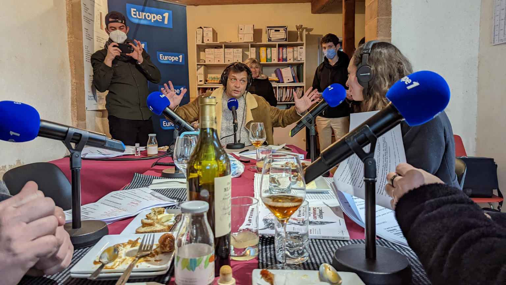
the wine glass at [282, 192] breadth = 72 mm
the microphone stand at [76, 225] distance from viewpoint = 725 mm
est. length of the green wine bottle at [212, 180] = 275 mm
